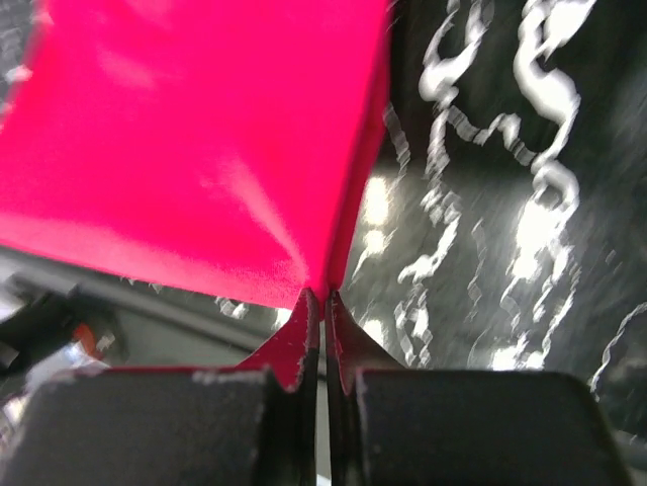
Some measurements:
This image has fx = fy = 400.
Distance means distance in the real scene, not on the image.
the spot at pixel (x=622, y=410) distance from the spot at pixel (x=594, y=267):
8.5 centimeters
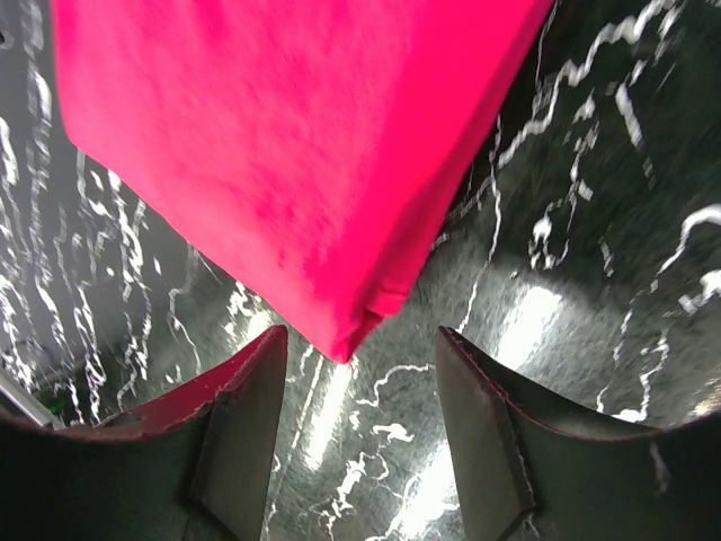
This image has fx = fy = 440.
the spot at pixel (x=525, y=50) distance from the spot at pixel (x=418, y=383):
14.8 centimeters
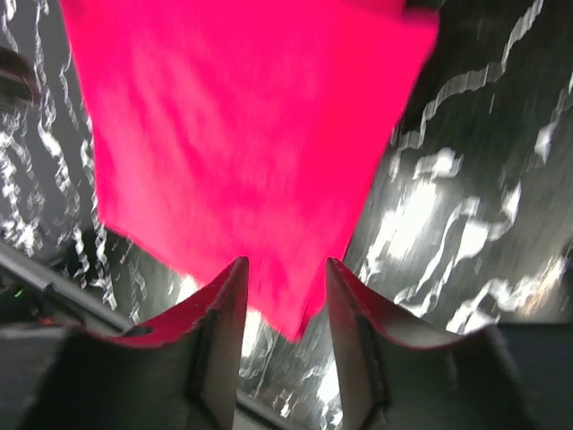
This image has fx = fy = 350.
the spot at pixel (x=335, y=172) distance from the spot at pixel (x=426, y=249):
7.8 centimeters
